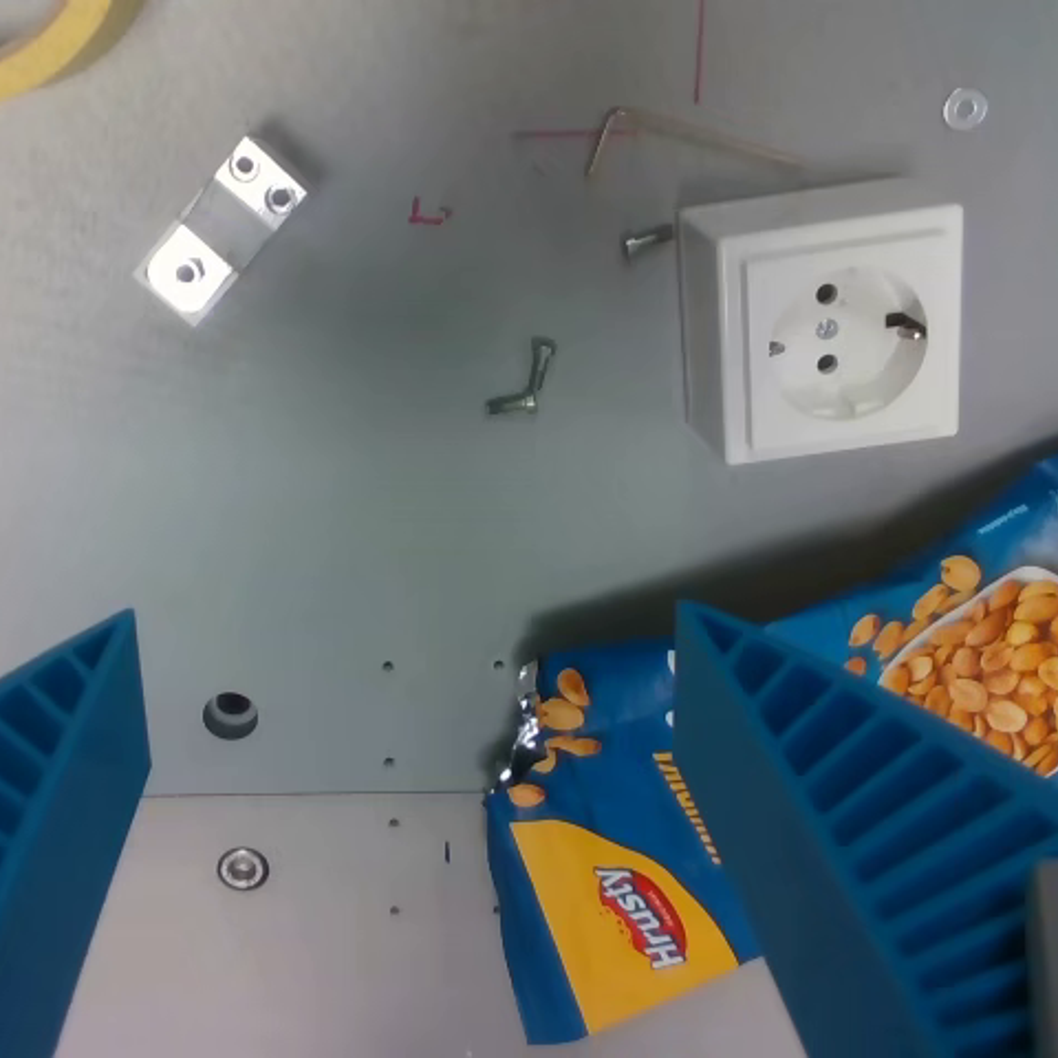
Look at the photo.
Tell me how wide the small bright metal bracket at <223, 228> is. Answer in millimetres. About 22mm across.
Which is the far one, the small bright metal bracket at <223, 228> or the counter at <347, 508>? It's the counter.
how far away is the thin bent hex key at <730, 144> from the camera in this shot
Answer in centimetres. The camera is 37.0cm from the thin bent hex key at <730, 144>.
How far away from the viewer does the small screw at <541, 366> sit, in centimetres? It's 39.1cm away.
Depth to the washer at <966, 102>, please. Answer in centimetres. 36.7cm or so.
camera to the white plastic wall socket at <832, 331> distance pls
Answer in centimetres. 35.9cm from the camera.
